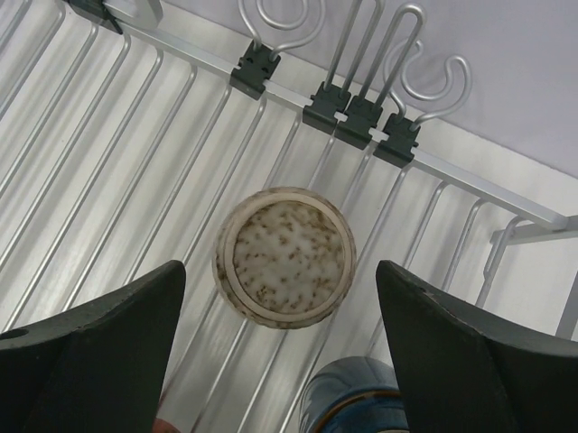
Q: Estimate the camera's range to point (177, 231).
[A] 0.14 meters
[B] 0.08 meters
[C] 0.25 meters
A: [C]
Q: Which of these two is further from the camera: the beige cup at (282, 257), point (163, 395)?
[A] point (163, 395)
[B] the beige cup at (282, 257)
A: [A]
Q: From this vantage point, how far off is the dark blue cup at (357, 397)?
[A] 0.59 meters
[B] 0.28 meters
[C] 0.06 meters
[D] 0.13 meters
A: [D]
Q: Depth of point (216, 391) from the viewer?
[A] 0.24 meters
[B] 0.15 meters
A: [A]
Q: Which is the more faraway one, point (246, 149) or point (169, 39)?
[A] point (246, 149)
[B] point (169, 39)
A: [A]
